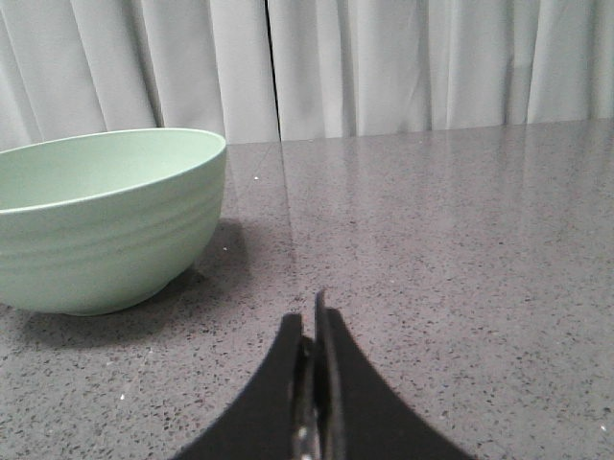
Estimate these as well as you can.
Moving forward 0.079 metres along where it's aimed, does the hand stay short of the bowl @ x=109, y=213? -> Yes.
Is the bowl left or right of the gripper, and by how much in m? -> 0.105 metres to the left.
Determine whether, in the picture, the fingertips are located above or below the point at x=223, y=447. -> Above.
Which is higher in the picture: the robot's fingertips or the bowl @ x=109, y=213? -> The bowl @ x=109, y=213.
